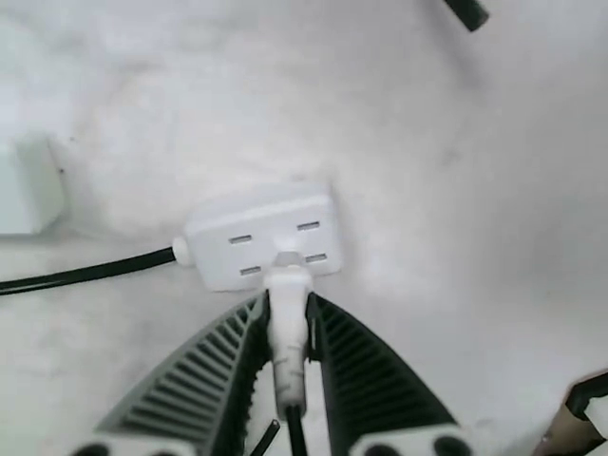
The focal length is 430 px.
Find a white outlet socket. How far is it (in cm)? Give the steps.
Position in the image: (235, 235)
Edge pixels: (188, 251), (337, 222)
Size in pixels = √((337 - 188)² + (251 - 222)²) = 152 px
Real size ≈ 5.0 cm
Distance = focal length · real size / size in pixels = 430 · 5.0 / 152 = 14.1 cm
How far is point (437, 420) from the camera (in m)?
0.083
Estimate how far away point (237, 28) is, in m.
0.122
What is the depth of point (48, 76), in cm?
12.5
